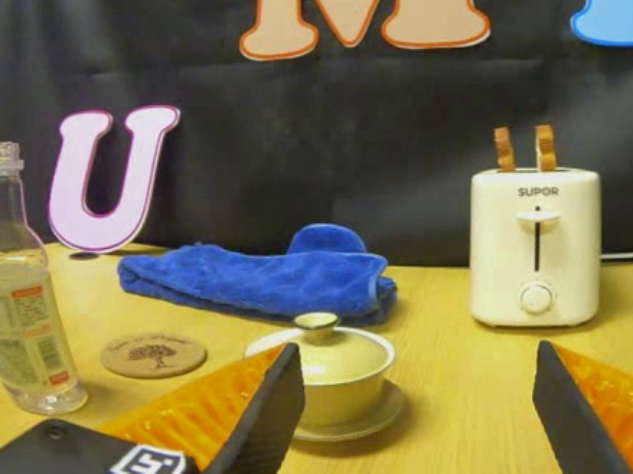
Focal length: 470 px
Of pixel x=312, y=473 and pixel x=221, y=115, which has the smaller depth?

pixel x=312, y=473

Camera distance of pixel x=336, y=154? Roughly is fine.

74 centimeters

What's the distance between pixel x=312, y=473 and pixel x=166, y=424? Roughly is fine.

18 centimeters

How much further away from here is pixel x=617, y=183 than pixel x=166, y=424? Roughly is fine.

48 centimeters

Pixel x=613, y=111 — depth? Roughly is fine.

56 centimeters

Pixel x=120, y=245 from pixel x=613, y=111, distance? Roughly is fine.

90 centimeters

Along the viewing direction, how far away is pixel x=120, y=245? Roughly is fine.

83 centimeters

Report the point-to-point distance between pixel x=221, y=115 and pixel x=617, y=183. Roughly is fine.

68 centimeters

